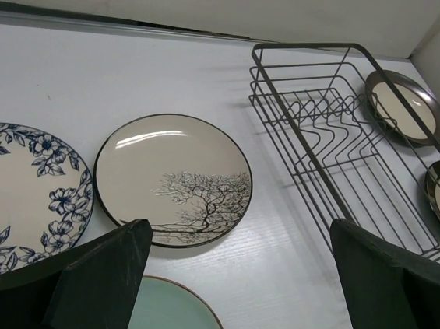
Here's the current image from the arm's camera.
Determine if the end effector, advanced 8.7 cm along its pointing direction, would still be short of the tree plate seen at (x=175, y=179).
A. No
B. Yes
B

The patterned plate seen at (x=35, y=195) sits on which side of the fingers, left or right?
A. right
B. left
B

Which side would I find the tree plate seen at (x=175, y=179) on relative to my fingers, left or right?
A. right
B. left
B

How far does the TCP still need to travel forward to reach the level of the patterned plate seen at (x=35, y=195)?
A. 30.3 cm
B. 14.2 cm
B

